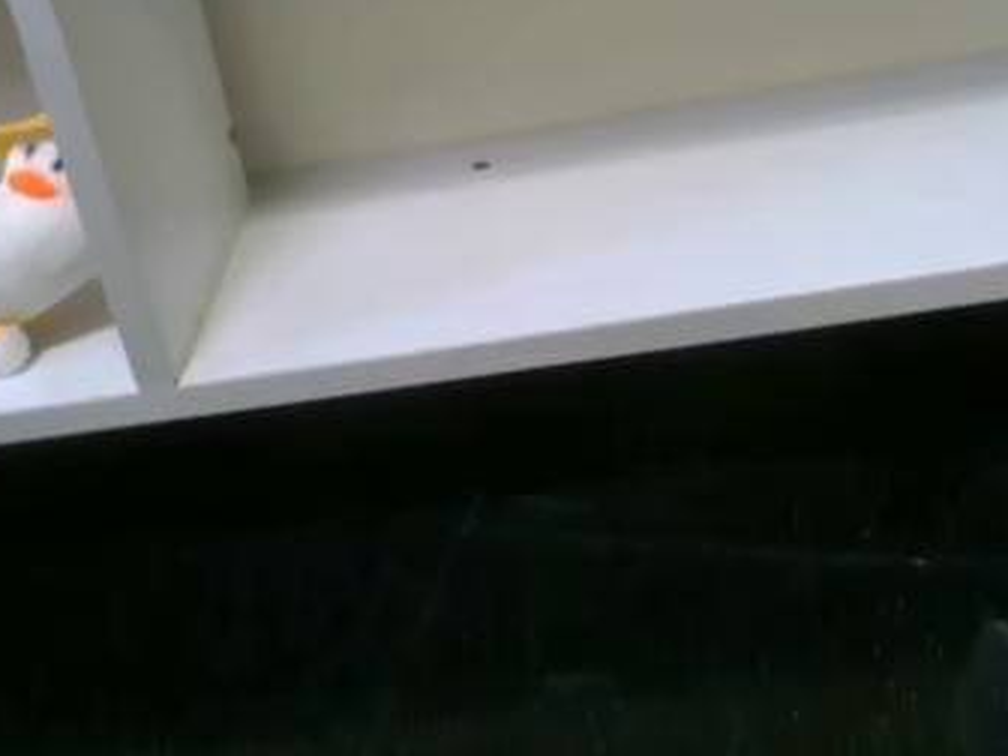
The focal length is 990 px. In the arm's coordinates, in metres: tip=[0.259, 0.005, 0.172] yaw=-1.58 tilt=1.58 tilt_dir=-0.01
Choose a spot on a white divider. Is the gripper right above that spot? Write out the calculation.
White divider: pixel (106, 76)
Going straight down, the gripper lands: below the image
Offset right in the image ≈ -0.086 m
Offset up in the image ≈ 0.226 m
Image right, in the arm's axes = (cos(yaw), sin(yaw)) = (cos(-1.58), sin(-1.58)) = (-0.009, -1.000)
Image up, in the arm's axes = (-sin(yaw), cos(yaw)) = (1.000, -0.009)
Move = offset right · image right + offset up · image up = -0.086 · (-0.009, -1.000) + 0.226 · (1.000, -0.009) = (0.227, 0.084) m
Goal = tip + move = (0.259, 0.005) + (0.227, 0.084) = (0.486, 0.089) m
Distance to move = √(0.227² + 0.084²) = 0.242 m
Lined up (within 0.02 m)? 0.242 ≥ 0.02, so no
